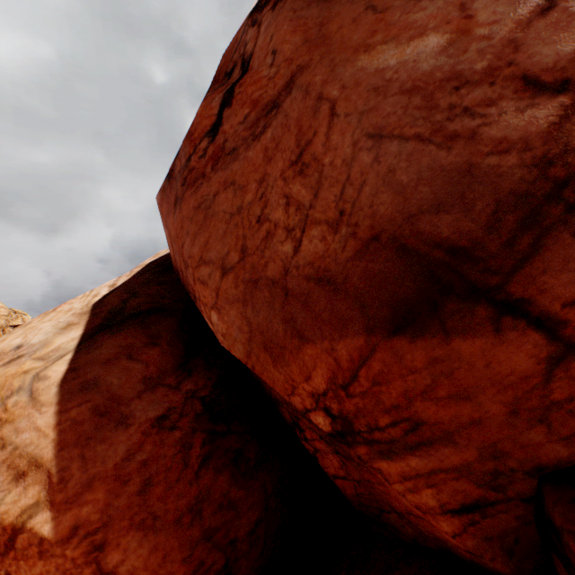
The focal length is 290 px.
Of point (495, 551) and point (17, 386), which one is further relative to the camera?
point (17, 386)

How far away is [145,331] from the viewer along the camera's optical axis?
23.1 feet

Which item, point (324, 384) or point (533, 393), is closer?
point (533, 393)

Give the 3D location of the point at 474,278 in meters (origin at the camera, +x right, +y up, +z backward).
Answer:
(2.05, 0.10, -3.15)

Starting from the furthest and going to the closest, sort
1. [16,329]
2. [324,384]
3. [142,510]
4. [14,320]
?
[14,320] → [16,329] → [142,510] → [324,384]

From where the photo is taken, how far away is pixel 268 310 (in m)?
5.15

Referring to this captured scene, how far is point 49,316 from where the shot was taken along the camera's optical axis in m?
8.24

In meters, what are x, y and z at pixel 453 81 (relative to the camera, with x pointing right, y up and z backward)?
(1.96, 2.43, -3.39)

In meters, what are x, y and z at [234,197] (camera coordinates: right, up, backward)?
(-1.04, 1.79, -5.70)

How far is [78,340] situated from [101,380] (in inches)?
54.4

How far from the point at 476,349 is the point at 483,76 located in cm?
311

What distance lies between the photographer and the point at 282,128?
17.0ft

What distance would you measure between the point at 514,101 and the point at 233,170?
444 cm

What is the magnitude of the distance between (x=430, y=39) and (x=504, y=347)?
3.94 meters

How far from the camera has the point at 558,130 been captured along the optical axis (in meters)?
2.77

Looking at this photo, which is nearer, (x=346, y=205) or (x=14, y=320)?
(x=346, y=205)

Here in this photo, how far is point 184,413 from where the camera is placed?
21.8 ft

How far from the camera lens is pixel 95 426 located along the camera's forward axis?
19.5 ft

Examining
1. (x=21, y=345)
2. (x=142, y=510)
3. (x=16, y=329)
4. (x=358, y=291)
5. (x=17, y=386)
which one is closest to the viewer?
(x=358, y=291)

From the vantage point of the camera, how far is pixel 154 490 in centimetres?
575

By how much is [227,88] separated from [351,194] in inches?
176

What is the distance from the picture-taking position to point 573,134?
271cm

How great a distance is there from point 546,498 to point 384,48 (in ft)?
20.7
